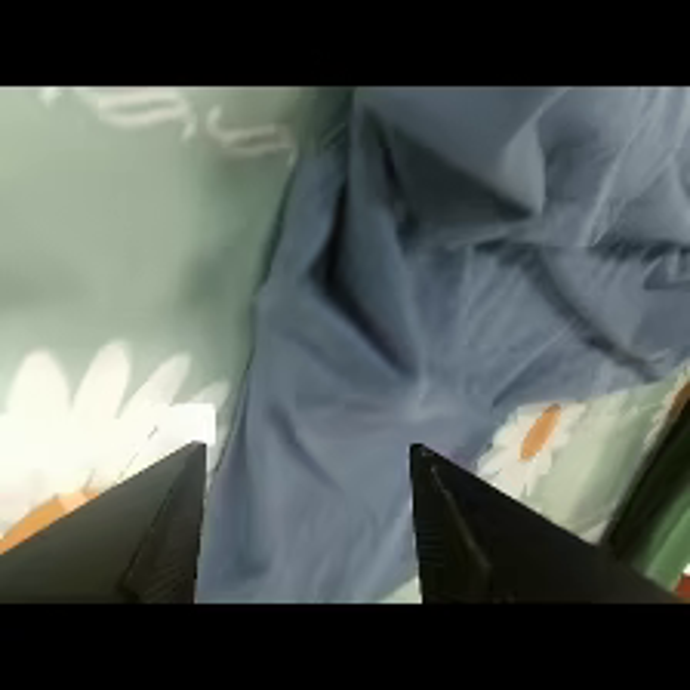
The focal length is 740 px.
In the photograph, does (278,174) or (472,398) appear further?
(472,398)

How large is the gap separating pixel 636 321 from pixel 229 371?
335mm

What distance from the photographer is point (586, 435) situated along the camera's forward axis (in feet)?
1.669

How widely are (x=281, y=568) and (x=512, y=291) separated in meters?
0.152

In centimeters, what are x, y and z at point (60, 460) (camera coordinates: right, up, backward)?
(-6.5, -2.6, -18.4)

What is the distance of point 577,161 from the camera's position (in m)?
0.304

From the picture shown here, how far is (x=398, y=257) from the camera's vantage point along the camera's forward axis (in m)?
0.243

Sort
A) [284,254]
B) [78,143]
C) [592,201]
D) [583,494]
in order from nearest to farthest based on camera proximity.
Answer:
[78,143] < [284,254] < [592,201] < [583,494]

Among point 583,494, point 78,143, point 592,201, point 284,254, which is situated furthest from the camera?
point 583,494

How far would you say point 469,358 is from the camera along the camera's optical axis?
32.2 cm

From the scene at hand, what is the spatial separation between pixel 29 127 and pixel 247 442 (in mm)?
121

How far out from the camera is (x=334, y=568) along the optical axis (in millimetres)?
321

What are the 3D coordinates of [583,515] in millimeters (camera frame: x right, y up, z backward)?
(219, -133, -618)

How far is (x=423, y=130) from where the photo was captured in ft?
0.711

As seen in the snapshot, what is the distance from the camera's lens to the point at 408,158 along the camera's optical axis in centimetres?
22.3

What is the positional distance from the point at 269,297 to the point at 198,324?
25mm

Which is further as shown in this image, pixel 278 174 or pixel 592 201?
pixel 592 201

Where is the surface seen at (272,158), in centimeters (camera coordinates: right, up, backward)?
(-1.3, 5.1, -19.0)

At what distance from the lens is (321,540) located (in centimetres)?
30.1

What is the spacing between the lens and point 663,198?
0.379 meters

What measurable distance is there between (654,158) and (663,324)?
190 millimetres

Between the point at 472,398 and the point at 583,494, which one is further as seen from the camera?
the point at 583,494

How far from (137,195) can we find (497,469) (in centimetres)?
30.1
